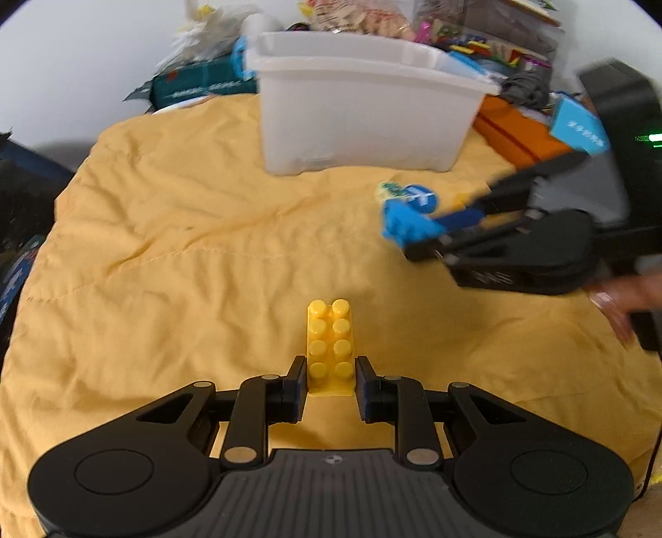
- Of the rumpled yellow quilted cloth at 166,257 and the translucent white plastic storage bin at 364,112, which is a longer way from the camera?
= translucent white plastic storage bin
- Which one is deeper in the image, the spot at 203,120 or the spot at 402,305?
= spot at 203,120
- What's the z-distance of the yellow plastic studded building block at 330,348 from the camera? Report lengths in meters. Number only.
= 0.147
- So how far away from us is the spot at 67,294 in this picture? Report lengths in meters. Number only.
= 0.186
- What's the depth of the spot at 577,343 in this frame? Report lengths in meters. Number only.
= 0.198
